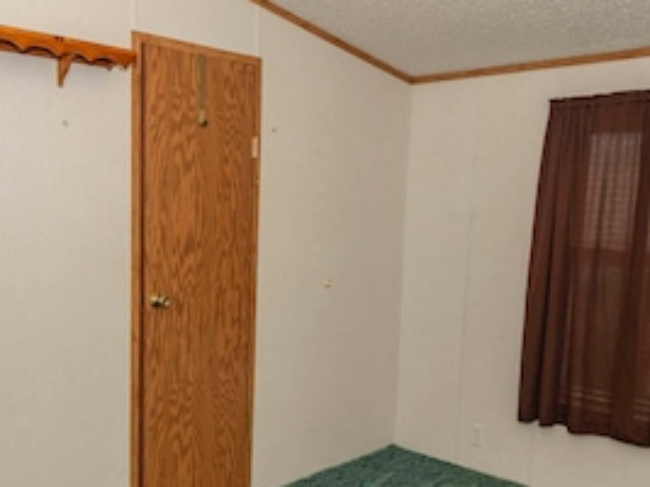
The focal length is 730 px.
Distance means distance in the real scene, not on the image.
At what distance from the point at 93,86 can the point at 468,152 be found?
84.7 inches

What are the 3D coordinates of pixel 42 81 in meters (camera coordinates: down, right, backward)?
(-0.58, -1.04, -2.63)

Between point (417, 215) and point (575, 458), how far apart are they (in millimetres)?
1584

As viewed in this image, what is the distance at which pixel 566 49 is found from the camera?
3.67 metres

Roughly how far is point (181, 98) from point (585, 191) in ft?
6.39

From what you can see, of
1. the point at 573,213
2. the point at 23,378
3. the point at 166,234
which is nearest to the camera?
the point at 23,378

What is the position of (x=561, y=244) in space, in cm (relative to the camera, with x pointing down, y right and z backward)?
(2, 113, -369)

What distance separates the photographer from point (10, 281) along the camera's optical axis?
2563 mm

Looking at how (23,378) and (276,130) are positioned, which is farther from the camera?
(276,130)

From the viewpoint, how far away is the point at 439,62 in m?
4.06

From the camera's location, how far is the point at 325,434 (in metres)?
4.00

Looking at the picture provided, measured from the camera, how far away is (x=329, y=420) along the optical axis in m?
4.03

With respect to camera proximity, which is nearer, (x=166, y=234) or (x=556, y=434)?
(x=166, y=234)

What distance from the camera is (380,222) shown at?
4.26 metres

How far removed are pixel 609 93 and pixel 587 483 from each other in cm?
190

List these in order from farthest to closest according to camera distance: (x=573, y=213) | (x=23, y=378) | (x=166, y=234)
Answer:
(x=573, y=213), (x=166, y=234), (x=23, y=378)

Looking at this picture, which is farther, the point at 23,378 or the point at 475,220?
the point at 475,220

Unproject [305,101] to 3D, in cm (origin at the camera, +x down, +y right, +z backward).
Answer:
(-70, -11, -373)

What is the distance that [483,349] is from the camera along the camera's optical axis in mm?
4084

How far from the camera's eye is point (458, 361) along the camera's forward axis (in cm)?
420

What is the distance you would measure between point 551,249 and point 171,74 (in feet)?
6.59

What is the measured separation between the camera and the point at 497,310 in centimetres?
404

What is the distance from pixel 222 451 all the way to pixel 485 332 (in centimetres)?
160
